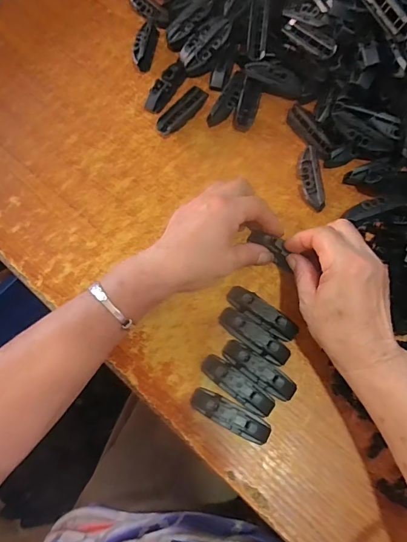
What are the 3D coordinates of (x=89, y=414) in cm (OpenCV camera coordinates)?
(-26.3, 33.2, 91.9)

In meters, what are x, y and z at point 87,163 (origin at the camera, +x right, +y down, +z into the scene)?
(-0.130, -0.121, 0.448)

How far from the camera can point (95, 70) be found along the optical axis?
488mm

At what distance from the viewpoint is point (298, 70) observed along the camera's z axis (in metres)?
0.454

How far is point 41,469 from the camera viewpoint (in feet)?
2.806

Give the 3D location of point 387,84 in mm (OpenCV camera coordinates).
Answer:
(190, -192, 410)

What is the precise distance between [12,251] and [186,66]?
288mm

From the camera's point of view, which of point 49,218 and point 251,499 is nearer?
point 251,499

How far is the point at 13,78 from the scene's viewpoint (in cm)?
48.1

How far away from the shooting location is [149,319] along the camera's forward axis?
39.2 cm

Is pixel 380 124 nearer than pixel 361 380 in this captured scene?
No

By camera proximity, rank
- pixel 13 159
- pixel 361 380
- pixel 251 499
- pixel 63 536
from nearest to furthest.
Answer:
pixel 361 380
pixel 251 499
pixel 63 536
pixel 13 159

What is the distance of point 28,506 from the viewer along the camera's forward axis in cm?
82.8

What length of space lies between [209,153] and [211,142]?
15 millimetres

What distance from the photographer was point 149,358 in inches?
14.98

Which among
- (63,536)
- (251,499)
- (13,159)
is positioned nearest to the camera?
(251,499)

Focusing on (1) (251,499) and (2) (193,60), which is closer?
(1) (251,499)

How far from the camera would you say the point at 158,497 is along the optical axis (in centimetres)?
40.1

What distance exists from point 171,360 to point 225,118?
0.280 m

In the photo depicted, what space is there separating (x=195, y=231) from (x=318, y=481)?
245 millimetres

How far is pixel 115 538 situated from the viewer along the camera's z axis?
0.373 meters

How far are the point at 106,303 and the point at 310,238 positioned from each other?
17.9 cm

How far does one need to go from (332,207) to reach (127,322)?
0.252m
